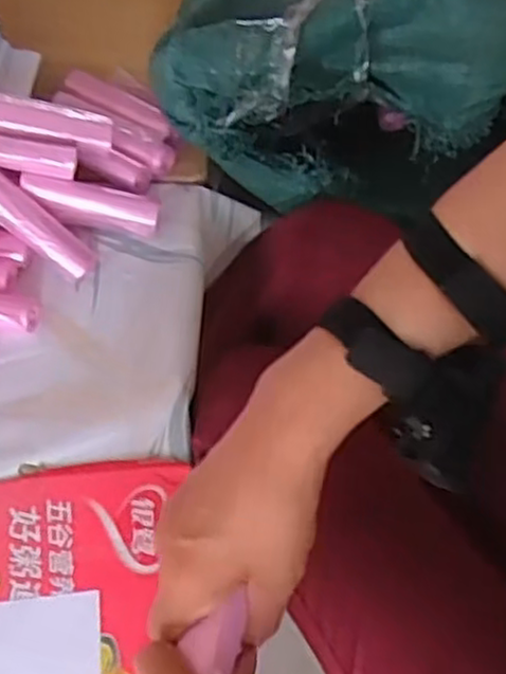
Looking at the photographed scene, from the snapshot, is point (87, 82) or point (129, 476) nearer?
point (129, 476)

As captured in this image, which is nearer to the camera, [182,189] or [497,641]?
[497,641]

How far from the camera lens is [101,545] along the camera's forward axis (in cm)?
54.4

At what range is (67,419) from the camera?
1.926ft

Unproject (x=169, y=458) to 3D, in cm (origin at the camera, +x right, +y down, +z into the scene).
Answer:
(-6.1, 8.9, 57.2)

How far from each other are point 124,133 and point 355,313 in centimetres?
39.1

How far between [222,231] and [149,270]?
86 millimetres

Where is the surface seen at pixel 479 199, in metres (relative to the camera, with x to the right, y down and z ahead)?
(0.105, -0.064, 0.362)

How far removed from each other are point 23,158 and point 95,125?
0.069 m

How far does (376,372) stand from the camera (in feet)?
1.179

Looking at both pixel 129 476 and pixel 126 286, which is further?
pixel 126 286

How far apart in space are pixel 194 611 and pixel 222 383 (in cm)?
22.8

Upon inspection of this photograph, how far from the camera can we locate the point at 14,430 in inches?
23.04

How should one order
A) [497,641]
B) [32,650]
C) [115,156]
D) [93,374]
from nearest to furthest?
[497,641] < [32,650] < [93,374] < [115,156]

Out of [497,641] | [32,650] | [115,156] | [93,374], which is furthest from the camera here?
[115,156]

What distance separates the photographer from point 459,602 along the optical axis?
0.472m

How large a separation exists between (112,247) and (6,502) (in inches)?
9.00

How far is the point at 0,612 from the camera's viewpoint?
52.4cm

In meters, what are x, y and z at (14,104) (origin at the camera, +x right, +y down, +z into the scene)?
(-0.197, -0.192, 0.622)

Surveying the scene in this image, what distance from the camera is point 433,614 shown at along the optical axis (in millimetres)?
469

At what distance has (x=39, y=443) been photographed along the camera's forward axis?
1.903ft

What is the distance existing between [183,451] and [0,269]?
0.216 m

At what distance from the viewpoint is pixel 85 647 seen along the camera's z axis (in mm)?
516
